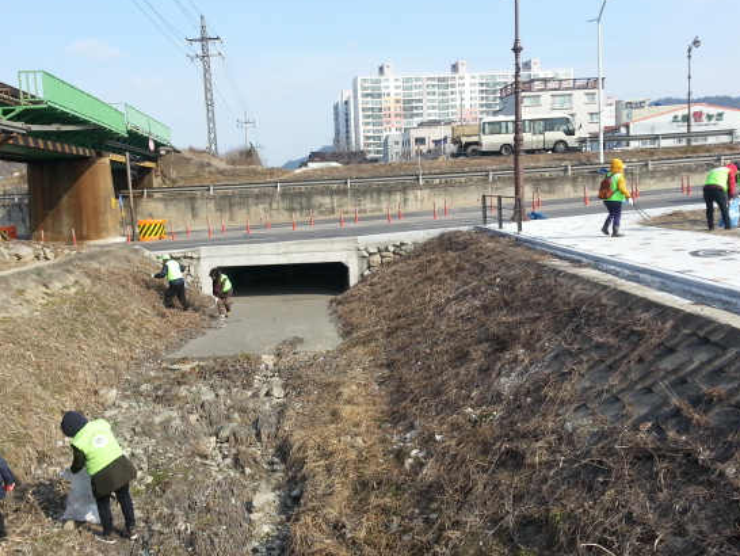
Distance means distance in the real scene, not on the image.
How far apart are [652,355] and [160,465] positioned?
6012 millimetres

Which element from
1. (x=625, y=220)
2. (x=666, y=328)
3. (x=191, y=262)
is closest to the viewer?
(x=666, y=328)

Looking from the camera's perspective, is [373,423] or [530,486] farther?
[373,423]

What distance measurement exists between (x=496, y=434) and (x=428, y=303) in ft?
23.2

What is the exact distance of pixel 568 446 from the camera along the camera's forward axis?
5.86 metres

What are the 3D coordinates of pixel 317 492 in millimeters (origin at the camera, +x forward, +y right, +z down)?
(7151, -591, 2420)

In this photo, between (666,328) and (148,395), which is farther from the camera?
(148,395)

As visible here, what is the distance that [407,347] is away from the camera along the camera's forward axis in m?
11.8

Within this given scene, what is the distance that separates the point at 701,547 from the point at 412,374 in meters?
5.98

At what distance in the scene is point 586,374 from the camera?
6.90 m

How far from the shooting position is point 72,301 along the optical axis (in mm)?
13509

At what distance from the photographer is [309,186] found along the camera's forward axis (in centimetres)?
3368

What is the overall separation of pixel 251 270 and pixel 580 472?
20.8m

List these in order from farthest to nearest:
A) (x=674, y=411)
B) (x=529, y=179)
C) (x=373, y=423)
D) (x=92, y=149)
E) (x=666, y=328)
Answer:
(x=529, y=179)
(x=92, y=149)
(x=373, y=423)
(x=666, y=328)
(x=674, y=411)

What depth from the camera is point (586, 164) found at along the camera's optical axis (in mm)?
34193

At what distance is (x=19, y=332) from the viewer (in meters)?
10.5

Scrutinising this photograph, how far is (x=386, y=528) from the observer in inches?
248

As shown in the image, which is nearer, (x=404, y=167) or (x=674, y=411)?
(x=674, y=411)

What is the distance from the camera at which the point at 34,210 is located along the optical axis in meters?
25.6

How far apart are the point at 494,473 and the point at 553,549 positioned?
130 centimetres

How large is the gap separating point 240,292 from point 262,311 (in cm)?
407

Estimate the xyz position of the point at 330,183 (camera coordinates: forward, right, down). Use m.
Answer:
(33.76, -2.16, -5.08)

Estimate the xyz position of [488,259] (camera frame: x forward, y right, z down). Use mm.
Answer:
(13939, 2612, -407)
